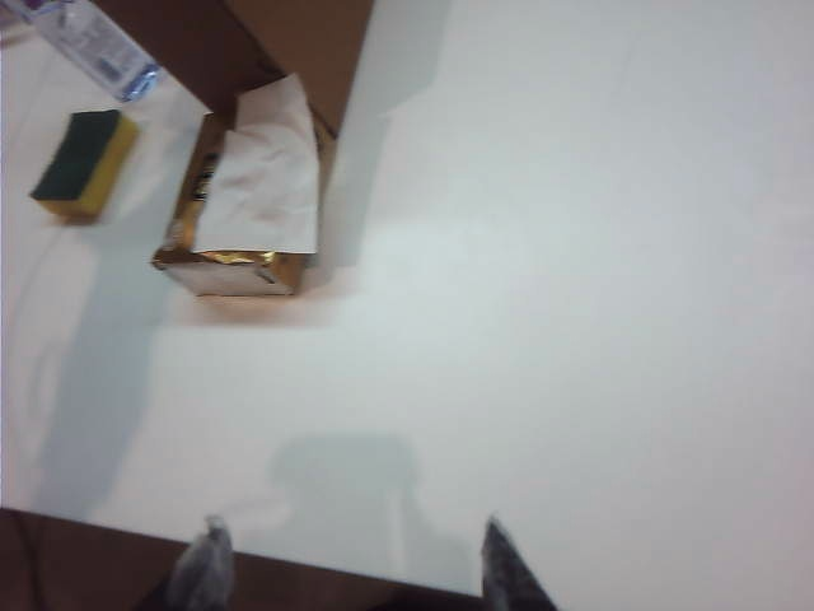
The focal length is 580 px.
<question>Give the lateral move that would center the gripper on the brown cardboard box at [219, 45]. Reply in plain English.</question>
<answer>Best guess: 13.2 cm to the left.</answer>
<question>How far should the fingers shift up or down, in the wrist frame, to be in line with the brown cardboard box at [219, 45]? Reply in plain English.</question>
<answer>2.4 cm up relative to the gripper axis.</answer>
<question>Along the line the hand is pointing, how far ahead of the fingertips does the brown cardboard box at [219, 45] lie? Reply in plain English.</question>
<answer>Still 36.7 cm.</answer>
